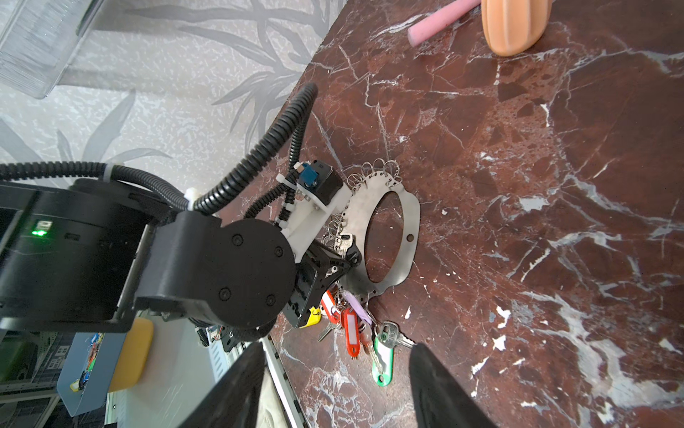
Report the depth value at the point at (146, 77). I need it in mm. The depth is 508 mm.
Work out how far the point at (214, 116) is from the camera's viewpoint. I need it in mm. 609 mm, roughly.
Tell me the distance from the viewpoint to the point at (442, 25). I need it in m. Close to 0.348 m.
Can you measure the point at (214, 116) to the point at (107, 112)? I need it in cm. Best guess: 20.5 cm.
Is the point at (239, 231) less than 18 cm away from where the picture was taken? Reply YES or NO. YES
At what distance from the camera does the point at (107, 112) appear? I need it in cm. The camera is 50.2 cm from the point at (107, 112).
